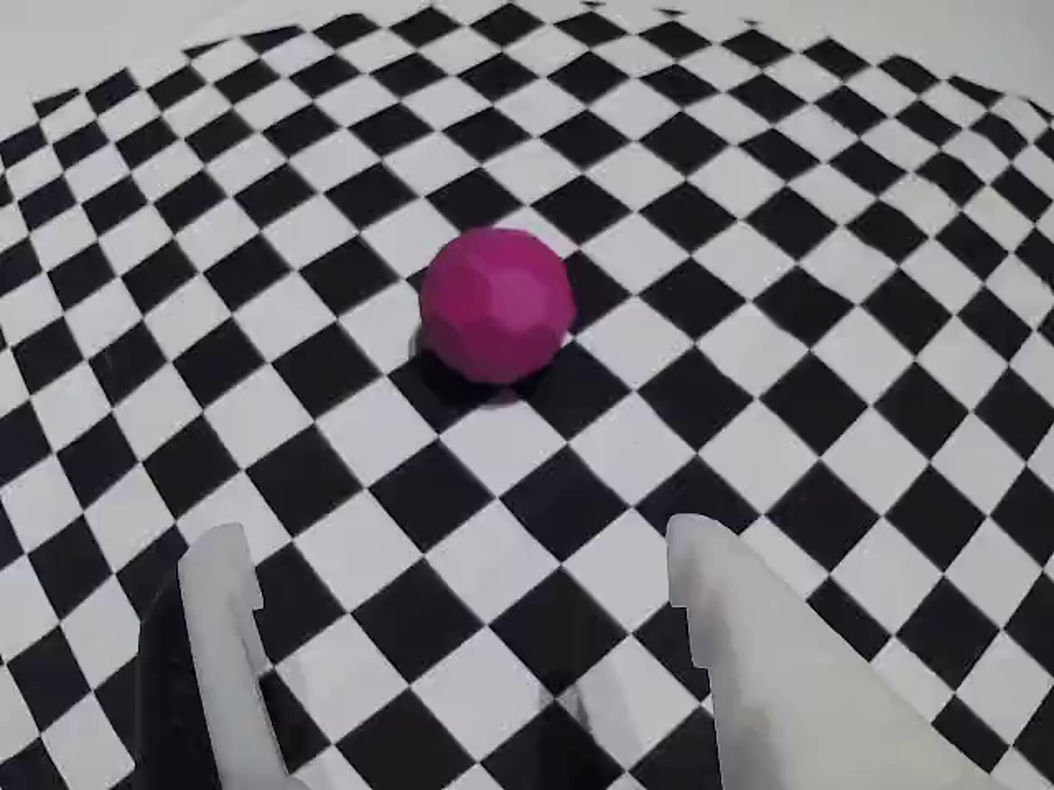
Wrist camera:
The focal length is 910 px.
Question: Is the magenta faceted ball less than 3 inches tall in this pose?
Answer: yep

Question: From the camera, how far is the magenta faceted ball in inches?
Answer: ~7.1 inches

